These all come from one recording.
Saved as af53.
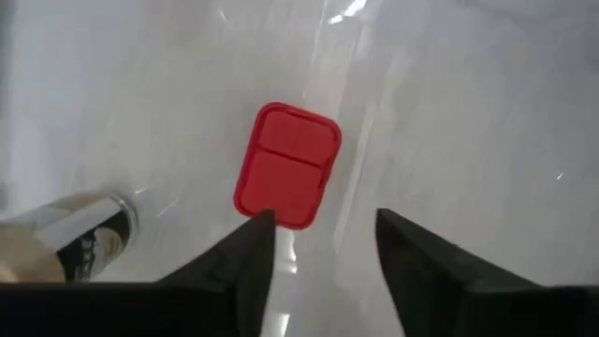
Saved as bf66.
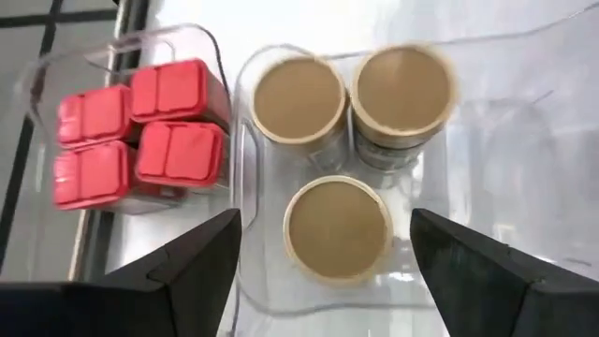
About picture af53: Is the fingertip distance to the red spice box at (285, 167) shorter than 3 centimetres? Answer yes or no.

no

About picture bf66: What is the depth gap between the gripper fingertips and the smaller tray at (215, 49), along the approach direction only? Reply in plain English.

Only counting the approach direction, the smaller tray at (215, 49) is forward of the fingertip plane by 26.2 centimetres.

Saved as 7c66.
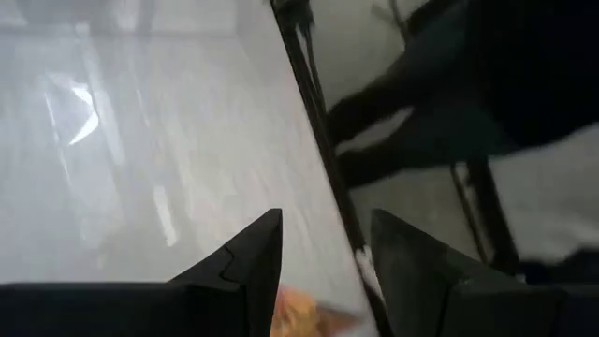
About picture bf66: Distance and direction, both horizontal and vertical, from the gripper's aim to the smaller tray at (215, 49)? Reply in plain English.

To point right at the smaller tray at (215, 49), I need to shift 10.7 centimetres left and 6.8 centimetres up.

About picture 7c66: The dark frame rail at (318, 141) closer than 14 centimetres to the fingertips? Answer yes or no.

no

